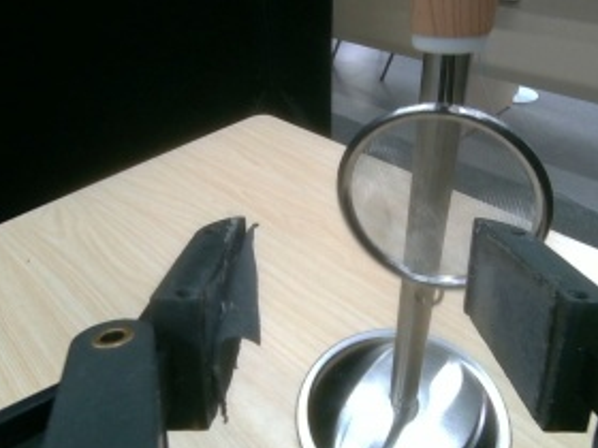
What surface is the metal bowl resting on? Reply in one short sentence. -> It is on a table with a light wood-grain top.
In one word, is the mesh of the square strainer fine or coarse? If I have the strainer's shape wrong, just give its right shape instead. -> Round
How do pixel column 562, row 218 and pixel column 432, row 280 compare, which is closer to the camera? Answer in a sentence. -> Comparing pixel column 562, row 218 and pixel column 432, row 280, the smaller distance from the camera belongs to pixel column 432, row 280.
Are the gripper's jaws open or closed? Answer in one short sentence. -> The gripper is open.
